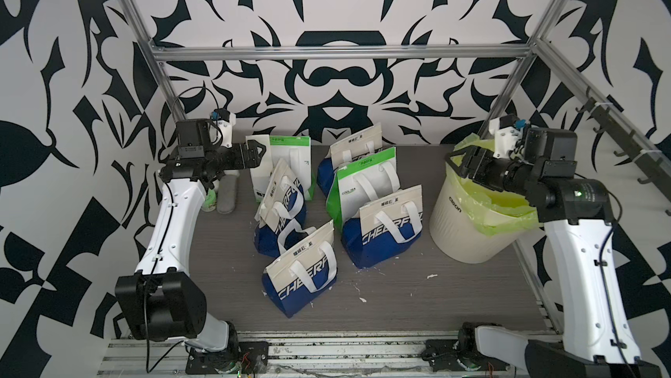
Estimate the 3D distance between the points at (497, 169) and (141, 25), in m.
1.031
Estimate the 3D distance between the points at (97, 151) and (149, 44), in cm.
39.5
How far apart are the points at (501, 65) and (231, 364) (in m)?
1.213
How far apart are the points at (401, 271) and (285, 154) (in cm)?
50.7
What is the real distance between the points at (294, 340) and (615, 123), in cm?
92.2
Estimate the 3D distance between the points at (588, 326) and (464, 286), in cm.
52.7
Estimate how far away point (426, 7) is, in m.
0.874
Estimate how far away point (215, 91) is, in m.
1.083
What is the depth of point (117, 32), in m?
0.823
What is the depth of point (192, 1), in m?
0.858
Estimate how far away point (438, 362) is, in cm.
73.8
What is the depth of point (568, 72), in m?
0.799
